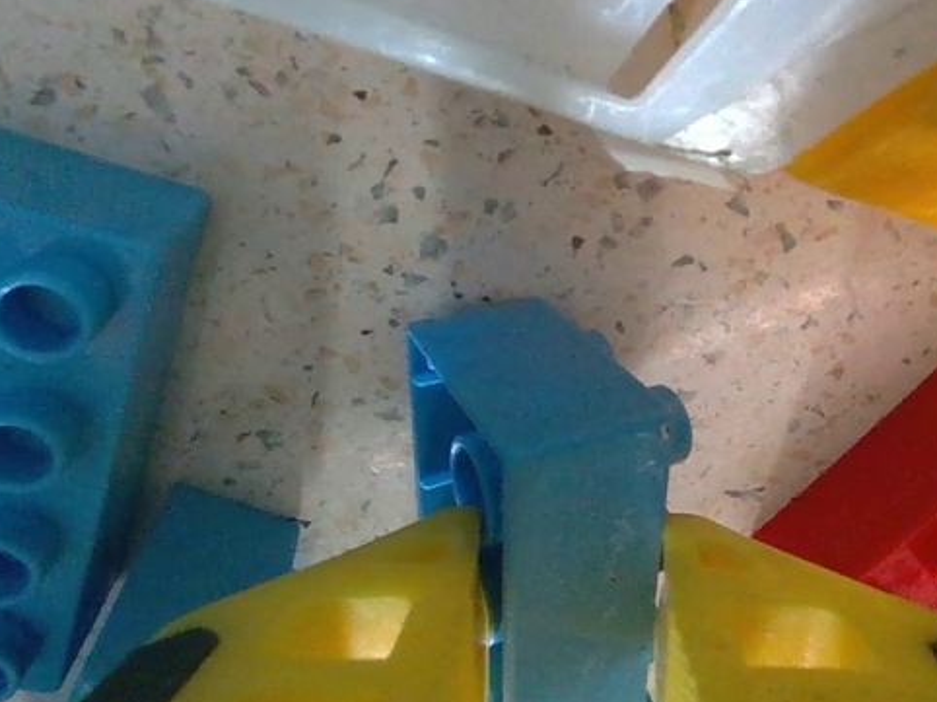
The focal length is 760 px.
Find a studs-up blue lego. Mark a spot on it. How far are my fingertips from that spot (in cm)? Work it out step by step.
Where the fingertips would meet: pixel (569, 557), depth ~ 9.3 cm
Studs-up blue lego: pixel (65, 249), depth ~ 7.3 cm
Forward = object depth - fingertip depth = 7.3 - 9.3 = -2.0 cm
Right of the fingertips ~ -5.0 cm
Down from the fingertips ~ -3.7 cm
Distance = sqrt(forward**2 + right**2 + down**2) = sqrt((-2.0)**2 + (-5.0)**2 + (-3.7)**2) = 6.5 cm
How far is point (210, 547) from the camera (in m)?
0.101
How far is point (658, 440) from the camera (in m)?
0.077
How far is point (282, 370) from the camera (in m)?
0.102
